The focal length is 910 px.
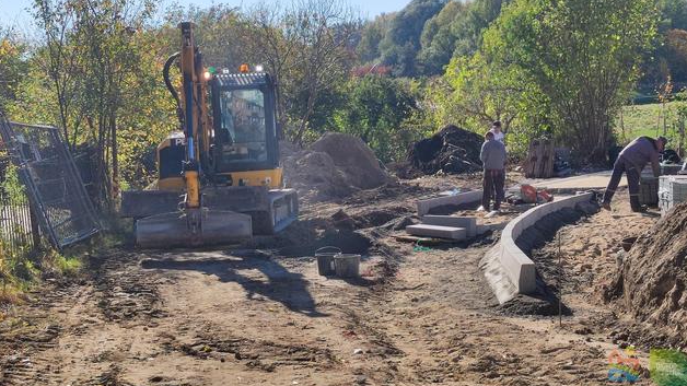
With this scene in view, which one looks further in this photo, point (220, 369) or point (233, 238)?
point (233, 238)

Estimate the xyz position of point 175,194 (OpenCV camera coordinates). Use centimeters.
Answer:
(-286, 2, 1550)

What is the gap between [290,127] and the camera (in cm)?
3713

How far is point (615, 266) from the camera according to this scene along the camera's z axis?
11113 millimetres

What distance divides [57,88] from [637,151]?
11652 mm

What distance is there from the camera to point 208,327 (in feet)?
31.3

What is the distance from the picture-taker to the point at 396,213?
20473mm

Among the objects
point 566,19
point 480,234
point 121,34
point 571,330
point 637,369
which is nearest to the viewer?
point 637,369

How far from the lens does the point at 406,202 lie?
22.7 meters

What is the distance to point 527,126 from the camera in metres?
33.3

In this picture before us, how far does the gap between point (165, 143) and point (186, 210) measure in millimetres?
3512

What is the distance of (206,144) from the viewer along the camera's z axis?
633 inches

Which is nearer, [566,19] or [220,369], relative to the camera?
[220,369]

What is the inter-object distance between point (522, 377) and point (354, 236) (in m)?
9.49

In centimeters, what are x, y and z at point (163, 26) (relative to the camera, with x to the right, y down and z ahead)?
(-439, -405, 2225)

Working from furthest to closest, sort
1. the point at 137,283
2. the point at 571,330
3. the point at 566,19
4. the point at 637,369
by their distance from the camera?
the point at 566,19 > the point at 137,283 > the point at 571,330 > the point at 637,369

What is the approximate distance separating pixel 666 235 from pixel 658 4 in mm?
25728

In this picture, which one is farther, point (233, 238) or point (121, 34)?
point (121, 34)

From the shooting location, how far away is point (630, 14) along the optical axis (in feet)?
97.4

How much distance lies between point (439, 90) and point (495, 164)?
23691 millimetres

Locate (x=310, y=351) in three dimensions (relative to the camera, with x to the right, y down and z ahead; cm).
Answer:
(-31, 146, 838)

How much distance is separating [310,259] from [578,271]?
434cm

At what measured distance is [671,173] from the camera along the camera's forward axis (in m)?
18.9
